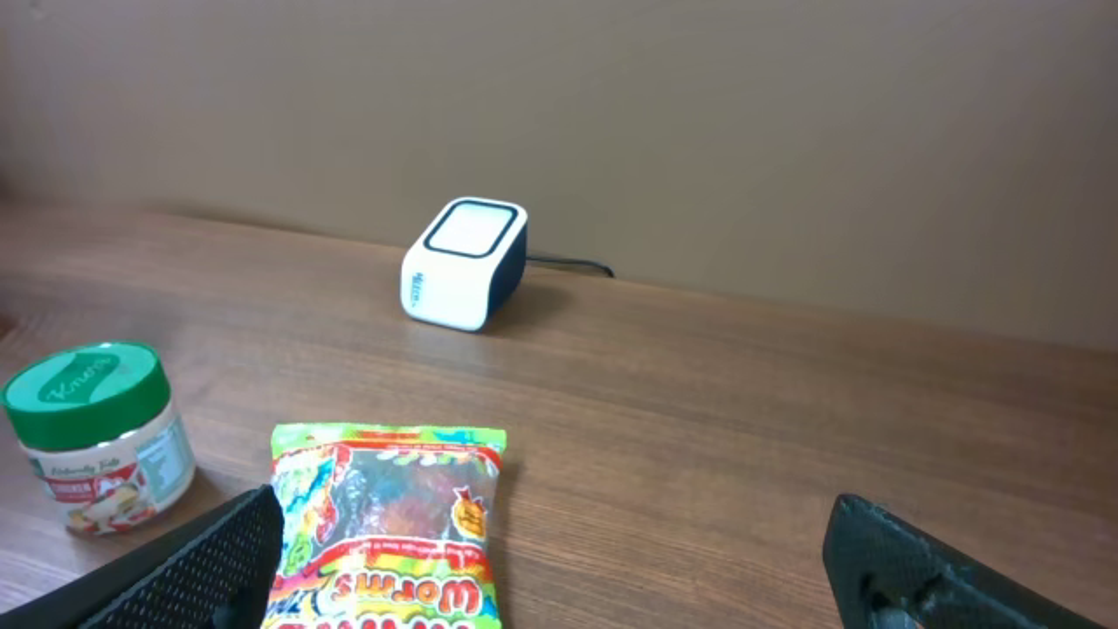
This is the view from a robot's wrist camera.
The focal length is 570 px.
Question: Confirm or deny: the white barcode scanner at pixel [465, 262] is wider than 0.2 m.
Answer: no

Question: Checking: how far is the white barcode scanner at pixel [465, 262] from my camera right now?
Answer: It's 49.9 cm away.

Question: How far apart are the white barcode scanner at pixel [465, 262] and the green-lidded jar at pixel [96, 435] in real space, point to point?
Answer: Somewhere around 28.7 cm.

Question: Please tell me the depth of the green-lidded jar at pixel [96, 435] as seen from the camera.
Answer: Maybe 27.4 cm.

